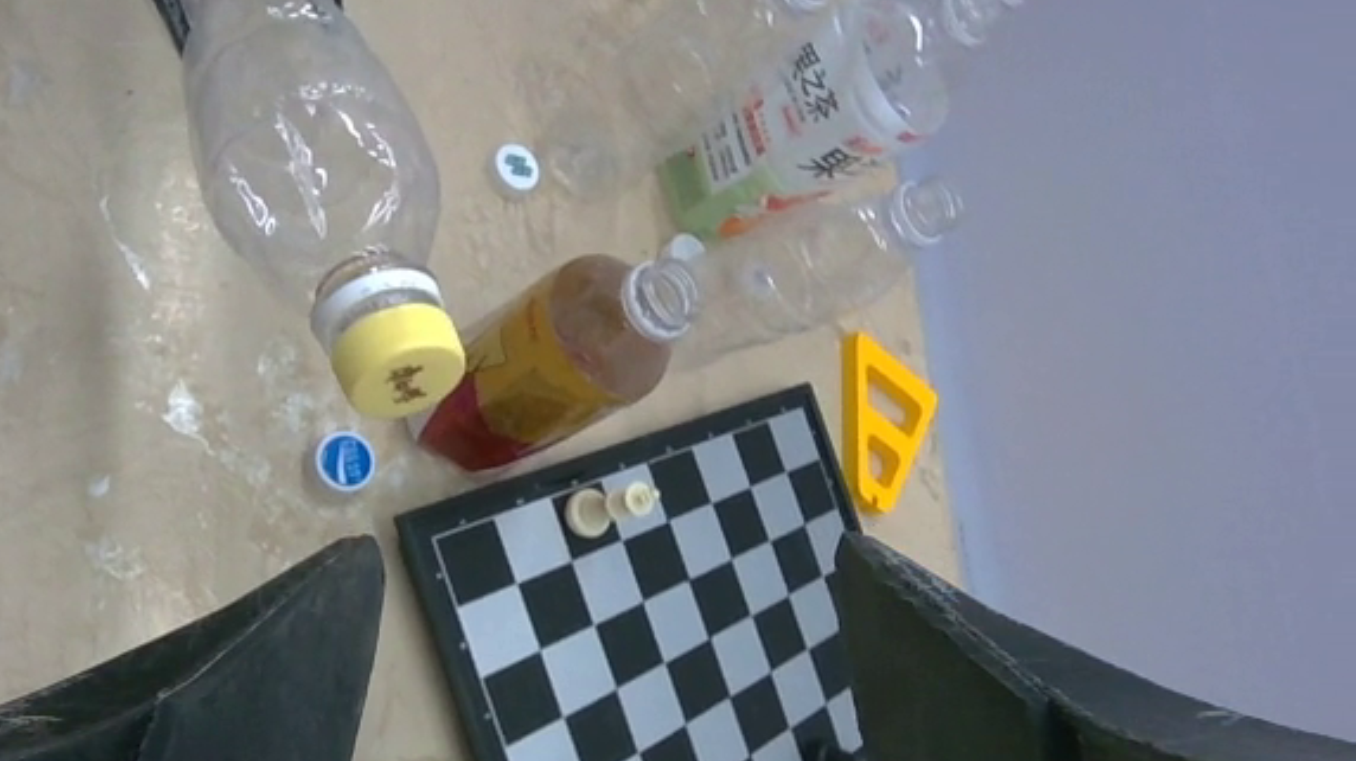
To be at the white cap at [515, 169], must the yellow cap at [399, 359] go farther from the camera or closer to it?
[1] closer [2] farther
Answer: [2]
Is the yellow cap at [399, 359] over 7cm wide?
[1] Yes [2] No
Answer: [2]
To get to the blue cap at [342, 456], must the chessboard at [653, 669] move right or left in the picture?
[1] left [2] right
Answer: [1]
Look at the chessboard at [653, 669]: is the yellow cap at [399, 359] to its left or its right in the photo?
[1] right [2] left
Answer: [2]
When the bottle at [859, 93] is moved to the chessboard at [653, 669], does it go right or left in the photo?
[1] left [2] right
Answer: [1]
In the camera image, is the bottle up or down from the chessboard at [653, 669]?
[1] down [2] up
Answer: [2]
In the wrist camera image, does the white cap at [515, 169] need to be moved right or left to be at the bottle?
[1] left [2] right
Answer: [2]
Relative to the blue cap at [342, 456], is the chessboard at [653, 669] up or down in the image?
[1] up [2] down
Answer: [2]
